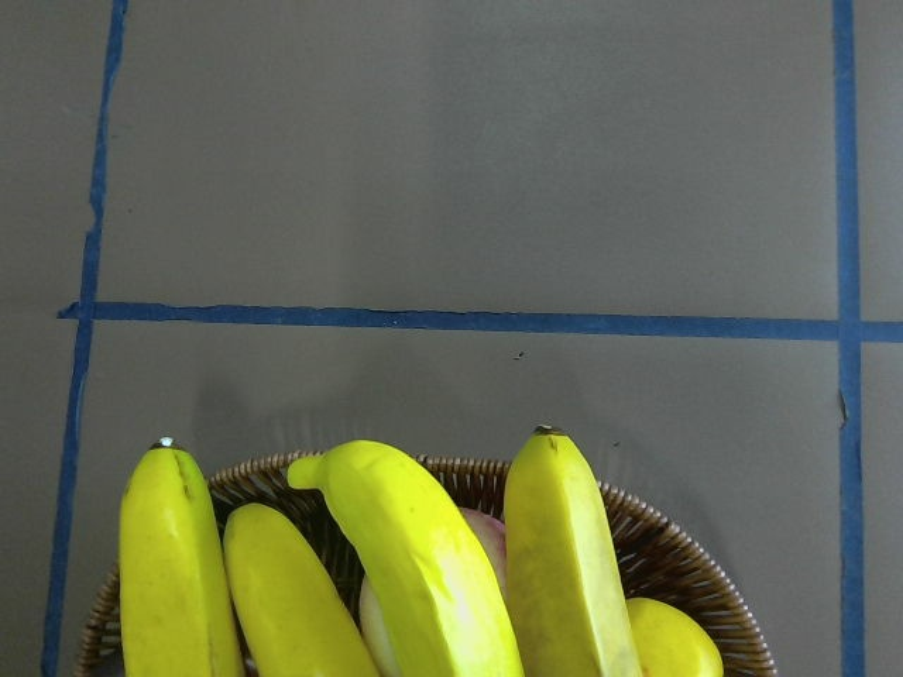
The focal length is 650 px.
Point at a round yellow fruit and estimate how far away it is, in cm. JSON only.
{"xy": [675, 648], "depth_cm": 24.7}
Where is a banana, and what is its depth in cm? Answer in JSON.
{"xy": [428, 567], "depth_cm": 22.0}
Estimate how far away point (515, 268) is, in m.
0.34
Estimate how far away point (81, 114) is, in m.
0.38
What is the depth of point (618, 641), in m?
0.23
